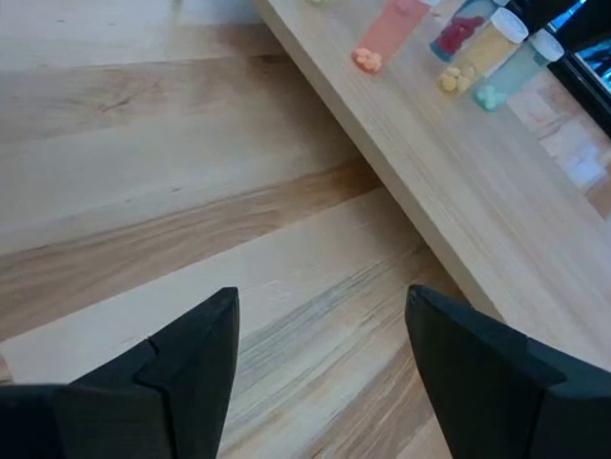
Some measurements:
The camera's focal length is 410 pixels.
### left or right of the gripper, the bottle at <540, 51>?
right

### For pointing straight at the bottle at <540, 51>, is the needed shift up or down in the camera frame?
up

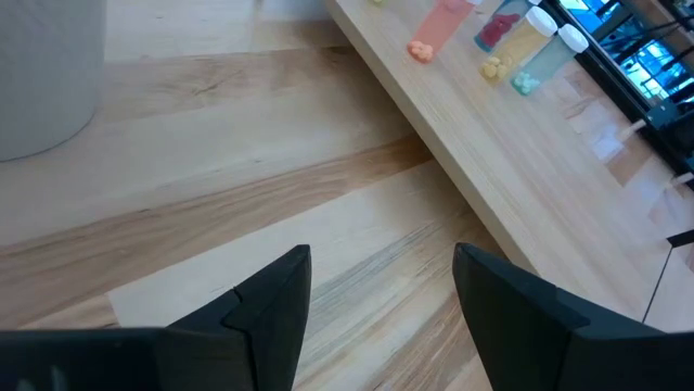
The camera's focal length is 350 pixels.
### left or right of the gripper, the pink medicine bottle at <427, 41>?
right

### For pointing straight at the pink medicine bottle at <427, 41>, is the needed shift up or down in the camera frame?
up

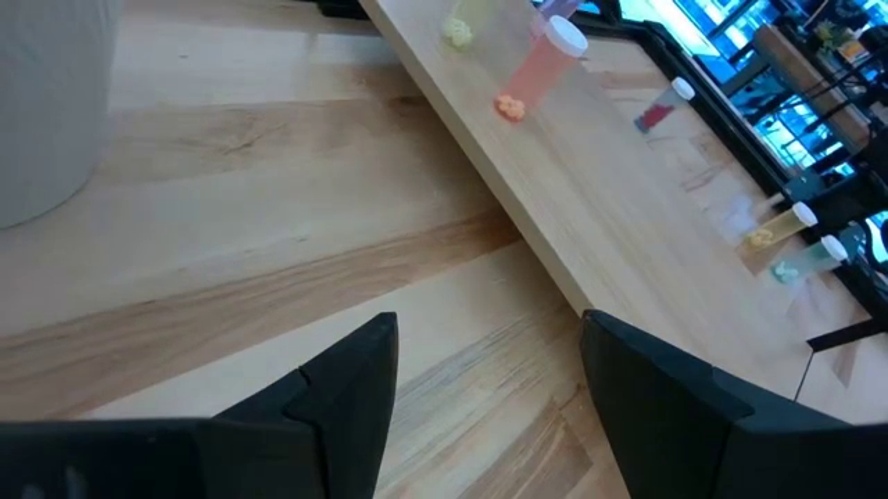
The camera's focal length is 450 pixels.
### left or right of the gripper, the pink bottle at <562, 43>?
right

### For pointing straight at the pink bottle at <562, 43>, is the needed shift up or down in the camera frame?
up

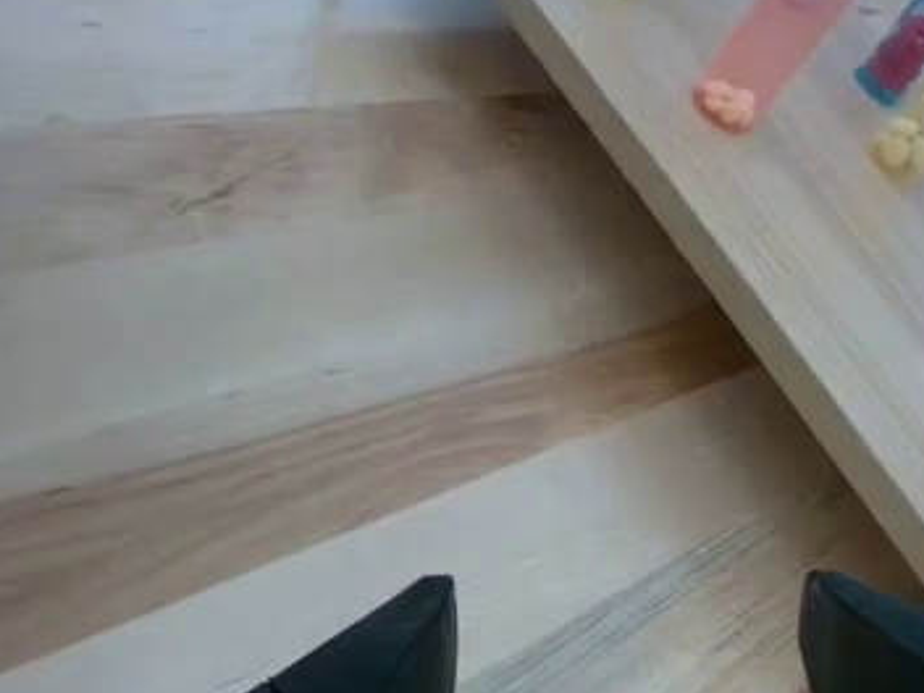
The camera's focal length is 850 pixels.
### left or right of the gripper, the pink bottle?
right

### For pointing straight at the pink bottle, is the needed shift up or down in the camera frame?
up

